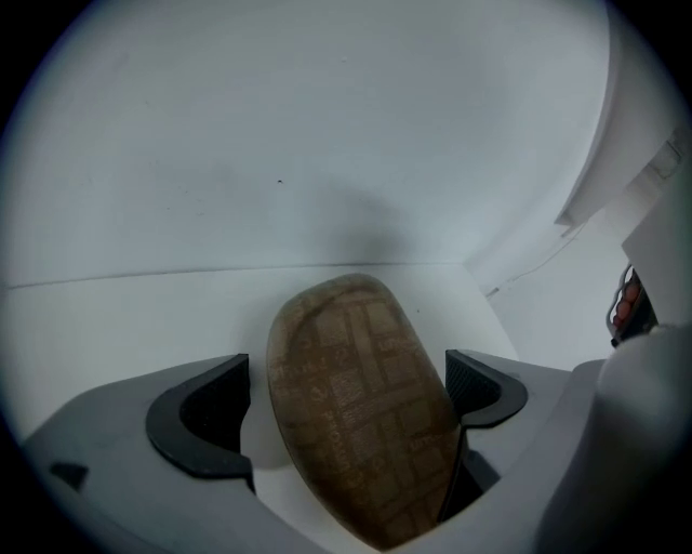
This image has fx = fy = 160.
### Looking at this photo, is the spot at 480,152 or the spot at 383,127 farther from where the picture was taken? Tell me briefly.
Farther: the spot at 480,152

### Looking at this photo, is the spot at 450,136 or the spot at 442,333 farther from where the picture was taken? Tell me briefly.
Farther: the spot at 442,333

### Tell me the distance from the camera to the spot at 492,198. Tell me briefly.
The depth is 19.7 cm.

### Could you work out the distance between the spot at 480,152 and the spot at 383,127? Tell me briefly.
12.8 cm

